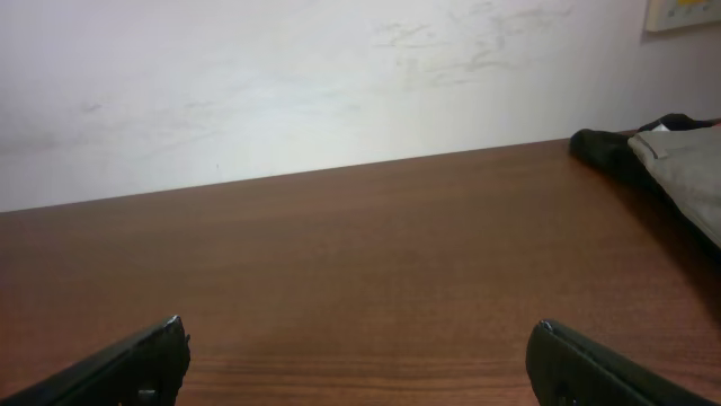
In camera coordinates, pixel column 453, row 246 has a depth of 15.7 in.
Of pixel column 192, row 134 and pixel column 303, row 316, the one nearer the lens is pixel column 303, row 316.
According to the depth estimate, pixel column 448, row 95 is 22.4 in from the camera.
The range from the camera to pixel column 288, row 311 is 14.0 in.
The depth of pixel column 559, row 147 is 22.1 in.
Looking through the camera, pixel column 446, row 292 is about 13.4 in away.
